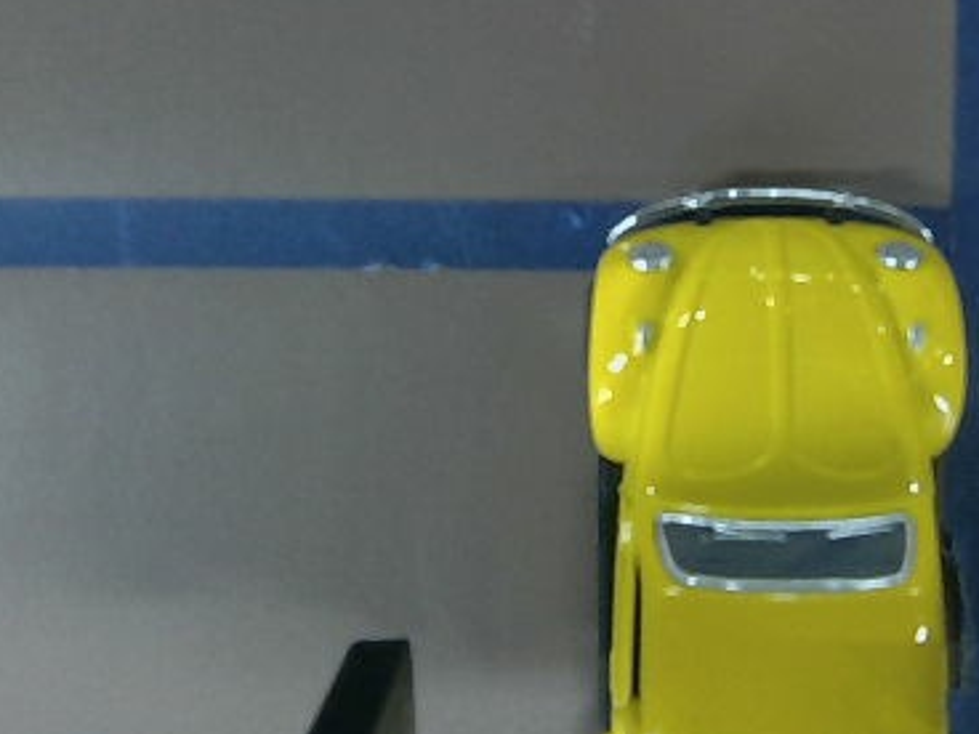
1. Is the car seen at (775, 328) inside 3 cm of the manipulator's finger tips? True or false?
false
